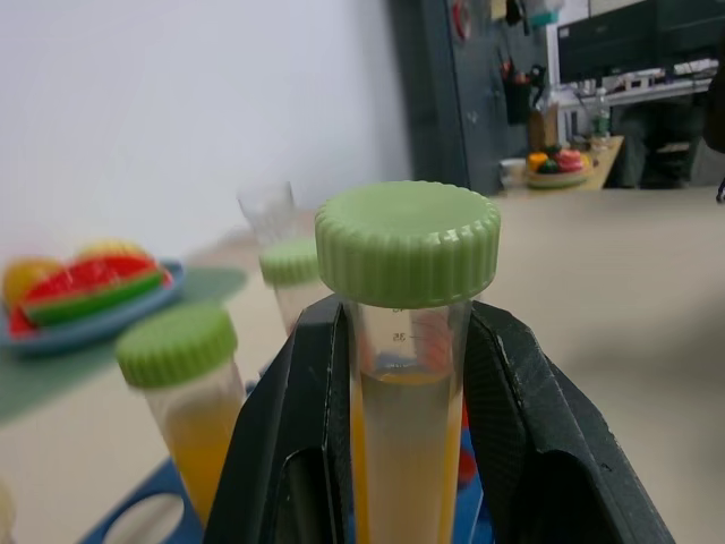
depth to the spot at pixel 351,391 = 93 millimetres
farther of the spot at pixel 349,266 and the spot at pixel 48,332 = the spot at pixel 48,332
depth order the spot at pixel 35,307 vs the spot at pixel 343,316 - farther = the spot at pixel 35,307
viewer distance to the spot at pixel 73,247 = 562 millimetres
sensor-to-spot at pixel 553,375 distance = 69 millimetres
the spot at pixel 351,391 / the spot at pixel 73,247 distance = 597 millimetres
